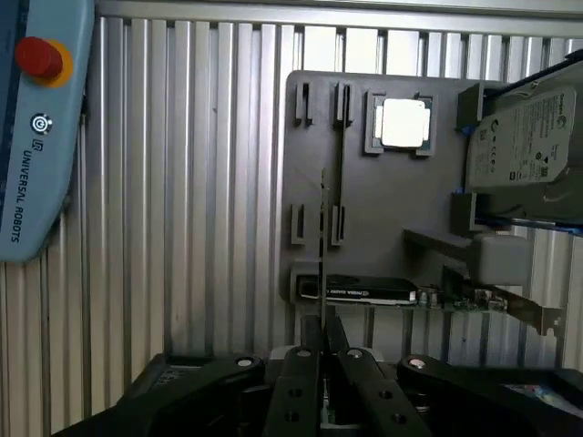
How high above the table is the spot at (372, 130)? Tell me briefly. Its height is 19mm.
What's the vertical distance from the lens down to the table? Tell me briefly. It's 346mm up.
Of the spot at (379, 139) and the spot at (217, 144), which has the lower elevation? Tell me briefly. It's the spot at (217, 144).
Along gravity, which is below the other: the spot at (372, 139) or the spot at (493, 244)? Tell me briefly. It's the spot at (372, 139).
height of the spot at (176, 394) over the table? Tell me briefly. Its height is 263mm.
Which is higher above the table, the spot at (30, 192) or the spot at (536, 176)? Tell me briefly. The spot at (536, 176) is higher.
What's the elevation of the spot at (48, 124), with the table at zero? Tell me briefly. Its height is 41mm.
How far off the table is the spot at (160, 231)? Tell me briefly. It's 0mm up.
